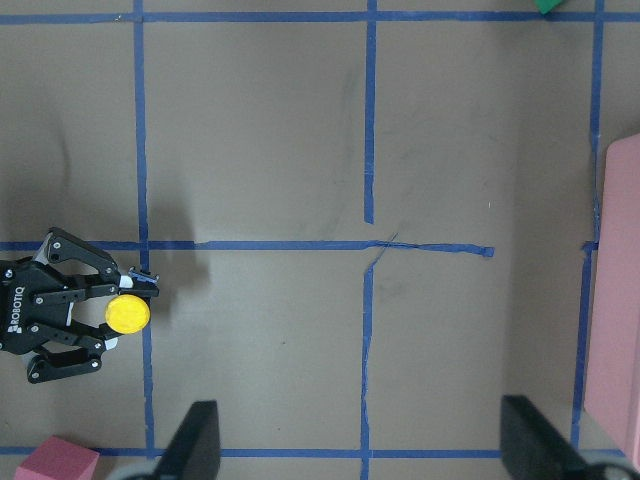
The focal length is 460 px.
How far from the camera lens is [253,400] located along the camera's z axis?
0.52 meters

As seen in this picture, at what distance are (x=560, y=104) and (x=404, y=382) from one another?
13.34 inches

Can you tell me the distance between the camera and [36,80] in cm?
48.8

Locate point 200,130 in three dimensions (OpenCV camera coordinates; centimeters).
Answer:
(-12.8, -11.8, 49.1)

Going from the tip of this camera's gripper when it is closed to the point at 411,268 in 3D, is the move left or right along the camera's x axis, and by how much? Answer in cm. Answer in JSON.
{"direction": "right", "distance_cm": 8.5}

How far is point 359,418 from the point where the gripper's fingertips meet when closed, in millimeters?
383

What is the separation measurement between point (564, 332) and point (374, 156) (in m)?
0.28

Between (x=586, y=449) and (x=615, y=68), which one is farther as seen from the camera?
(x=586, y=449)

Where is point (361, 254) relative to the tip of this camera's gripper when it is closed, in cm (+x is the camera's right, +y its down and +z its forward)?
(3.1, -4.4, 34.0)

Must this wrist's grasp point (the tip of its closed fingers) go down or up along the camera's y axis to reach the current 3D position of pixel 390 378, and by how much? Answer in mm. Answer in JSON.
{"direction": "down", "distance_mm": 93}

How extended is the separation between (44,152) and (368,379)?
1.403 ft

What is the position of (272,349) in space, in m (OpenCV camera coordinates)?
(-0.054, 0.119, 0.511)

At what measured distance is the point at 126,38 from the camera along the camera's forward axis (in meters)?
0.48

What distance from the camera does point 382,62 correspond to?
1.581ft

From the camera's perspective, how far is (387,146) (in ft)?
1.61

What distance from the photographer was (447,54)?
1.575ft

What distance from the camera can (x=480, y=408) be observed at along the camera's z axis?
1.684ft

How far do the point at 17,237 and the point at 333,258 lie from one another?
345 millimetres

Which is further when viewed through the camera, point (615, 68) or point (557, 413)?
point (557, 413)

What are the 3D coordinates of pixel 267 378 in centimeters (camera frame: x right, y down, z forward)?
(-5.9, 15.1, 51.4)

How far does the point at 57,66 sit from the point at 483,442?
61.5cm

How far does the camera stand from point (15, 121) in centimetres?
49.2

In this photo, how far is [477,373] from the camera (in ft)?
1.67

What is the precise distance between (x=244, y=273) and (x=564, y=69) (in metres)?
0.40
